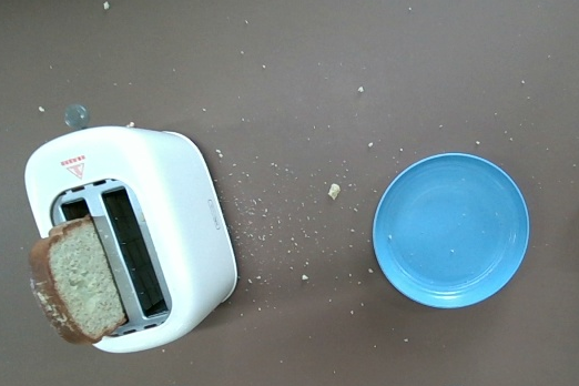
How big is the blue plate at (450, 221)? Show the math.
Physical size: about 19.7 cm
Edges: (373, 230), (528, 230)
Apparent size = 528 - 373 = 155 px
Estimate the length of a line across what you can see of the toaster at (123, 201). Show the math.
Physical size: about 21.4 cm
Edges: (96, 127), (175, 338)
Apparent size = sqrt((175 - 96)^2 + (338 - 127)^2) = 225 px
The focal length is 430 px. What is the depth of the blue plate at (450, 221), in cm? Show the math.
Distance from the camera = focal length * physical size / apparent size = 430 * 19.7 / 155 = 54.7 cm
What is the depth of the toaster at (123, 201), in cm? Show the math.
Distance from the camera = focal length * physical size / apparent size = 430 * 21.4 / 225 = 40.9 cm
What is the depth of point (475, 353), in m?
0.591
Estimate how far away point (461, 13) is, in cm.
52.4
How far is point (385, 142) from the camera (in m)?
0.548
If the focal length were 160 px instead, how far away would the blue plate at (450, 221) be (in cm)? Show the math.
Distance from the camera = focal length * physical size / apparent size = 160 * 19.7 / 155 = 20.3 cm
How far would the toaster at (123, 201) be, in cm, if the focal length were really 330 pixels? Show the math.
Distance from the camera = focal length * physical size / apparent size = 330 * 21.4 / 225 = 31.4 cm
